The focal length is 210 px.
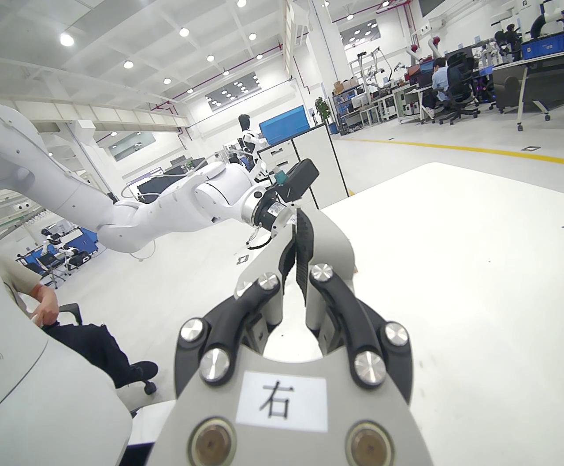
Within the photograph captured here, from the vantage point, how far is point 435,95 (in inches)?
141.30

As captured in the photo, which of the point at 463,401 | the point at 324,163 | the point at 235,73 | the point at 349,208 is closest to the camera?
the point at 463,401

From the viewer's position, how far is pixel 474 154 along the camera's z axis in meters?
2.084

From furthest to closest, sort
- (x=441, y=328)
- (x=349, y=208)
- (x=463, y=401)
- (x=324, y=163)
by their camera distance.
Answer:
(x=324, y=163), (x=349, y=208), (x=441, y=328), (x=463, y=401)

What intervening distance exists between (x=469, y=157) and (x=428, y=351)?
2.651 meters

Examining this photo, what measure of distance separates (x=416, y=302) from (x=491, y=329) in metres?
0.078

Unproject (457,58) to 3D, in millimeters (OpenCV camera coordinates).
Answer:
(2663, -2562, 3078)

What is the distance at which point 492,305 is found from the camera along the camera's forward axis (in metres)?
0.219

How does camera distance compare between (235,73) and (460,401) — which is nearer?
(460,401)

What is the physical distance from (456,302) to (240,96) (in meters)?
6.942

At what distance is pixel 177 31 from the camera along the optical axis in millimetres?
3764

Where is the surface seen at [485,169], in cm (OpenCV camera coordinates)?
(172.6, -45.9, 175.6)

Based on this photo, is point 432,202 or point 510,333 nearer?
point 510,333

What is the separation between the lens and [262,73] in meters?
5.812

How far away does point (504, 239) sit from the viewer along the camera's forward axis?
28.2cm

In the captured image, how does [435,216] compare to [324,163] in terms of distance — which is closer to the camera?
[435,216]

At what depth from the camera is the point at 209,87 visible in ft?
18.977

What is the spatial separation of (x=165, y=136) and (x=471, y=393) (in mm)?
7072

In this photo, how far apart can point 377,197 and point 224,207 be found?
0.409 m

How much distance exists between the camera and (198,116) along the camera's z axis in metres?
5.988

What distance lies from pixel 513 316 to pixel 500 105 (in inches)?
159.07

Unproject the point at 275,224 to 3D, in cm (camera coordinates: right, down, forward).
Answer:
(-1.9, 0.3, 35.8)

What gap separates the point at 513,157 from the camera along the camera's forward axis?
1.704 metres
